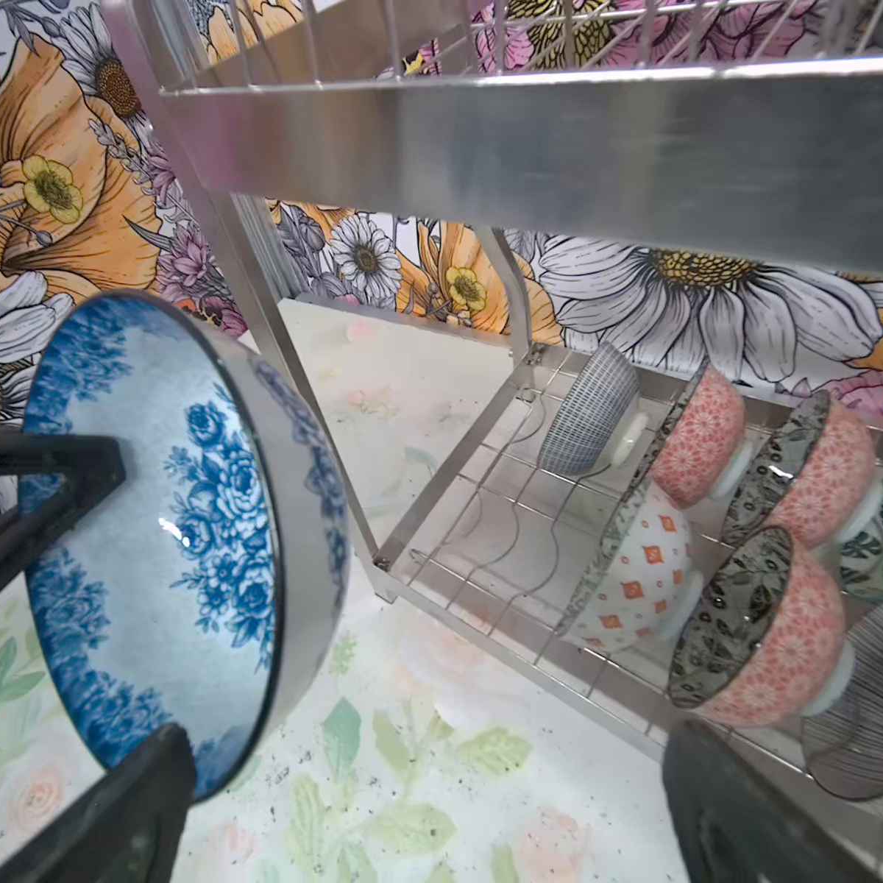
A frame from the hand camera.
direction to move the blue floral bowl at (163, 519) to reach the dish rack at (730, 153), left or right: right
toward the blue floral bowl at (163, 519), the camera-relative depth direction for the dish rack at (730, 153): farther
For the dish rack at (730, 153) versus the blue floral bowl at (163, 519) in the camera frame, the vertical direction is up.
